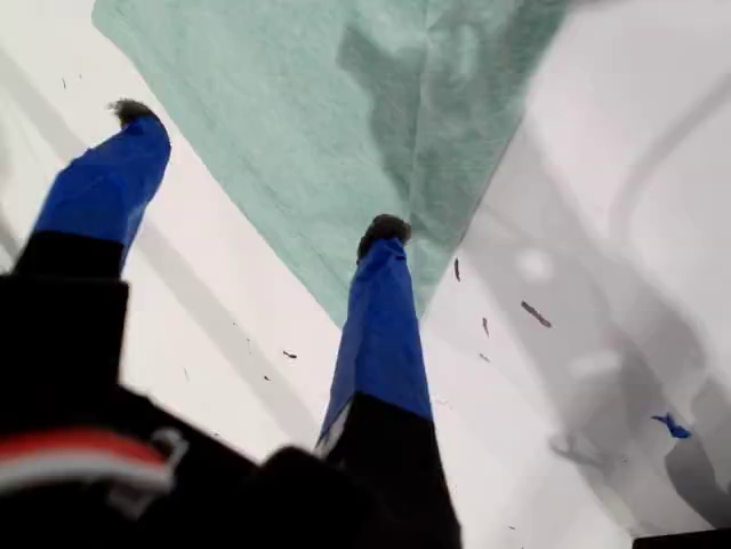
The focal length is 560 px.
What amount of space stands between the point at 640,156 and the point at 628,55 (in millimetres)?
37

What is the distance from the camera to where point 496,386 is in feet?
0.914

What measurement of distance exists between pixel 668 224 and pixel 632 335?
0.050m

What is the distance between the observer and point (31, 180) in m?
0.453

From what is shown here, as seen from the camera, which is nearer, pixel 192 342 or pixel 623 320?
pixel 623 320

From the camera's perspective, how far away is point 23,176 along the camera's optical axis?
45.9 centimetres

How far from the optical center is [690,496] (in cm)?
25.1

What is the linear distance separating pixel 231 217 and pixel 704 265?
238 mm

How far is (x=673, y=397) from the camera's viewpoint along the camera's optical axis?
0.240 meters

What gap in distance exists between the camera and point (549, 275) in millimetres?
247

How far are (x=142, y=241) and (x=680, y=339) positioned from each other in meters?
0.325

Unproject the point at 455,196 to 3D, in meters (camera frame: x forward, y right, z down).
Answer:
(0.254, 0.042, -0.036)

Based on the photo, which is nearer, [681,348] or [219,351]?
[681,348]

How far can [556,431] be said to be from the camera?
0.272 metres

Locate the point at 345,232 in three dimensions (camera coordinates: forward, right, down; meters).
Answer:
(0.289, -0.009, -0.022)

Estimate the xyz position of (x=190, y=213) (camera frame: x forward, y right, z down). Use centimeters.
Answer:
(34.7, -10.6, -3.9)

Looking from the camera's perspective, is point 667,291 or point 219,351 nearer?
point 667,291

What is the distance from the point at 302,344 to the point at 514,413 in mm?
127

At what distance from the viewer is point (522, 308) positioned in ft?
0.847

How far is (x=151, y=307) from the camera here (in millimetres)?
407

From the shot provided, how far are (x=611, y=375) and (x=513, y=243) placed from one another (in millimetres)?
73
